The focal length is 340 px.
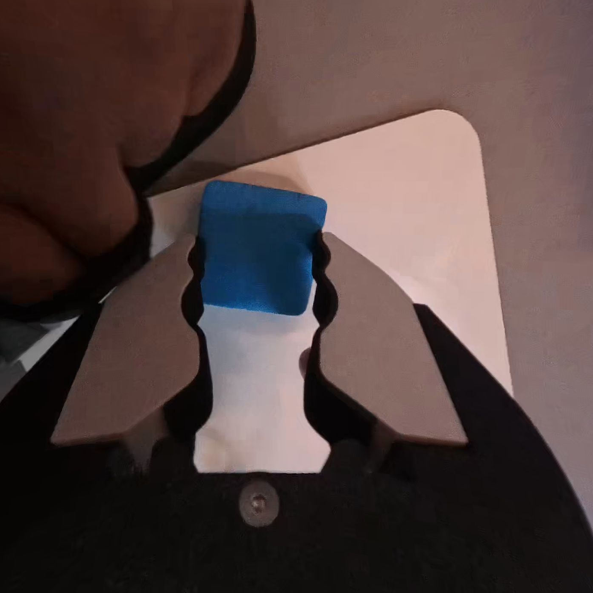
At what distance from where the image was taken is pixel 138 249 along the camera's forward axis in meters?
0.087

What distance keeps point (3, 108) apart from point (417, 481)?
82mm

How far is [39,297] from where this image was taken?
0.072m

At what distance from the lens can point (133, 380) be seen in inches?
2.79

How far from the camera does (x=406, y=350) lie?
0.084m

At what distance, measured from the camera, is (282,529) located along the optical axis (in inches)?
1.99

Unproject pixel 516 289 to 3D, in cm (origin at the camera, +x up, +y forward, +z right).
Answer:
(0.6, 18.7, 10.8)

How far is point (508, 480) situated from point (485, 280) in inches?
5.43

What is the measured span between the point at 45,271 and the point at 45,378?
0.022m

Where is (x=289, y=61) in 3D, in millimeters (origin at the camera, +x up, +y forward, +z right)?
(99, 134, -4)

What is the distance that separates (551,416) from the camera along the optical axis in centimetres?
21.7

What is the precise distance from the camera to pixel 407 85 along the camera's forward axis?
0.480 feet

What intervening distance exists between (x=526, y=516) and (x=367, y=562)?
2.7 cm

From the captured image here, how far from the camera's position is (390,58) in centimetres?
14.1

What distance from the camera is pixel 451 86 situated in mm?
150

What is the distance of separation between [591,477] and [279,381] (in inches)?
7.81

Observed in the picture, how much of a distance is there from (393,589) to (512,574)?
0.051 feet

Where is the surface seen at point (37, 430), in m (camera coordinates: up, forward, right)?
(-0.024, 0.060, -0.048)
